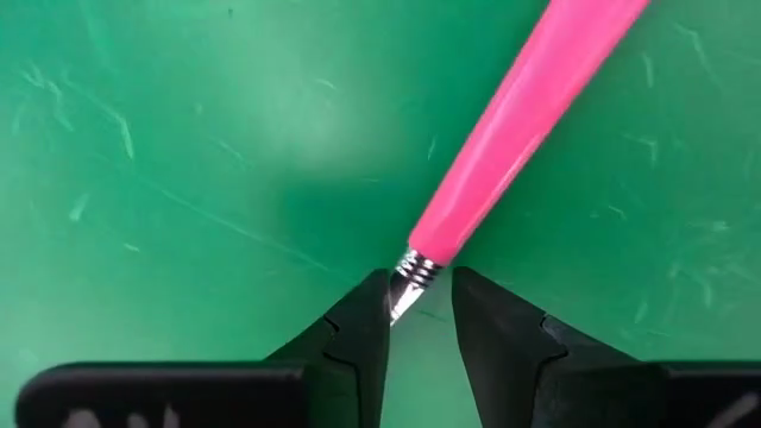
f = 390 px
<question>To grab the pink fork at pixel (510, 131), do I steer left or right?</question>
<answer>From what I can see, right.</answer>
